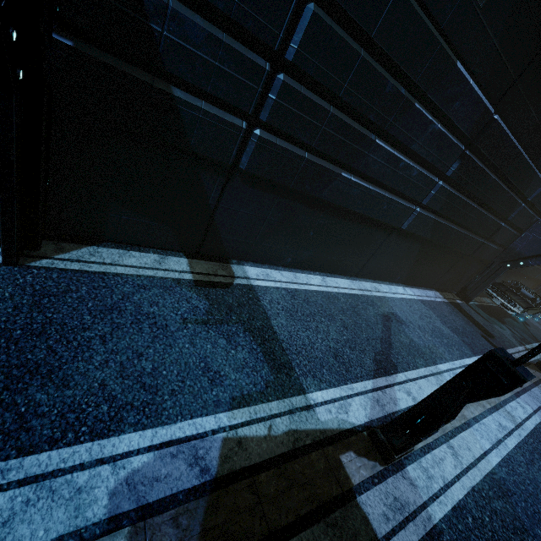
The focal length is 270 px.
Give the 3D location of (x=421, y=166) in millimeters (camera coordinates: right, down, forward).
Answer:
(4044, -2775, 7250)

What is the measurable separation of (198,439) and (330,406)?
244cm

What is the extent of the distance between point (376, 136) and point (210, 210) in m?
4.04

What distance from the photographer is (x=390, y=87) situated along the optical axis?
209 inches

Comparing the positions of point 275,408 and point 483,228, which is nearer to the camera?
point 275,408

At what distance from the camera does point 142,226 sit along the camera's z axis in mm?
5434

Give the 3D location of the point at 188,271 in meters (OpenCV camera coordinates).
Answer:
(-1.77, 0.03, 5.87)

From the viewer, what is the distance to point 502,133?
749 cm

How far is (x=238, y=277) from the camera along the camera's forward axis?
21.5 ft

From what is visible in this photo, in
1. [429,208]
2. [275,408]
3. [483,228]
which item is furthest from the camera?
[483,228]

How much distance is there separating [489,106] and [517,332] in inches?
538

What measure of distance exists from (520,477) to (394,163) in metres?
7.42

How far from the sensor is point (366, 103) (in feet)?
17.5

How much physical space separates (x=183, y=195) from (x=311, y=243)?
3862 mm

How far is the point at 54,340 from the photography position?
354 cm

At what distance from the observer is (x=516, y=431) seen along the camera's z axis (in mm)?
7020

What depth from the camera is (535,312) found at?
49.3 feet

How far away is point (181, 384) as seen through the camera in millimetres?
3879

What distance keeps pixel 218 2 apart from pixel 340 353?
21.0 ft

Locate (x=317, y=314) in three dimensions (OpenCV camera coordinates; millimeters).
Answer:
(1204, 1117, 6941)

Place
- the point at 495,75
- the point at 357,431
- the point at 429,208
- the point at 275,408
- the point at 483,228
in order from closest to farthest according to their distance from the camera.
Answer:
the point at 275,408 < the point at 357,431 < the point at 495,75 < the point at 429,208 < the point at 483,228

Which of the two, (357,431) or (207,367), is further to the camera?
(357,431)

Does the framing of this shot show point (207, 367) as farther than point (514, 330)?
No
